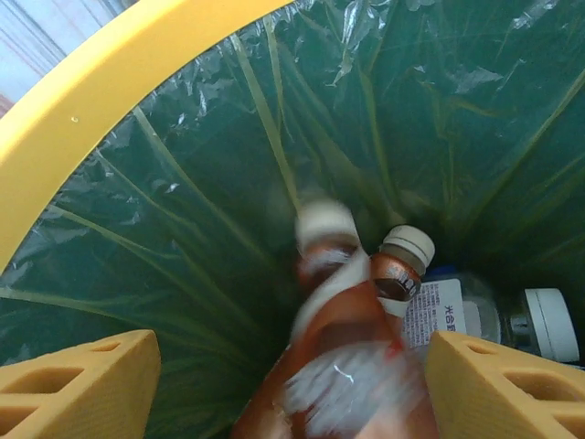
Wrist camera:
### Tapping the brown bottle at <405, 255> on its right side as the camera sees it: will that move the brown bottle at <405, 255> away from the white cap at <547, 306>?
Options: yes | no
yes

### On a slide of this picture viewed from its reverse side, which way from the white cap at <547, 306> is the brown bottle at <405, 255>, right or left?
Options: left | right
right

